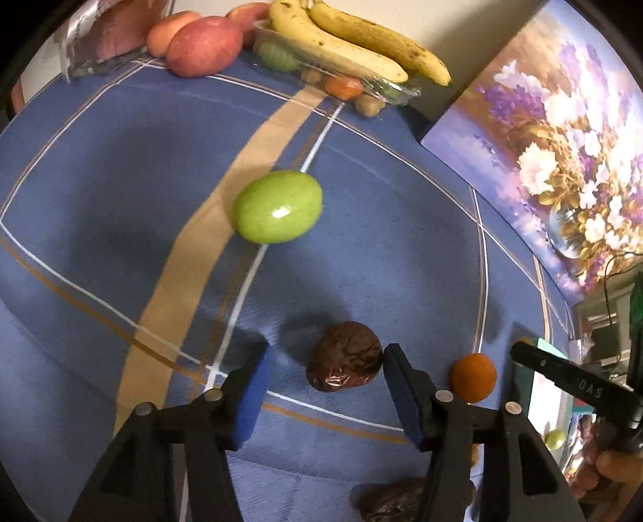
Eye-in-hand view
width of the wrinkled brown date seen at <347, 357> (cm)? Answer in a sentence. The width across the wrinkled brown date seen at <347, 357> works out to 3.6 centimetres.
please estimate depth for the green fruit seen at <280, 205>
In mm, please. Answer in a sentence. Looking through the camera, the green fruit seen at <280, 205> is about 115 millimetres away.
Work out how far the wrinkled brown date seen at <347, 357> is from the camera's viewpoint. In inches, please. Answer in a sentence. The wrinkled brown date seen at <347, 357> appears at a camera distance of 4.2 inches.
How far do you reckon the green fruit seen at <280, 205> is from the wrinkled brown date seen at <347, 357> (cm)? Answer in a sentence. Measured point to point, the green fruit seen at <280, 205> and the wrinkled brown date seen at <347, 357> are 7.9 centimetres apart.
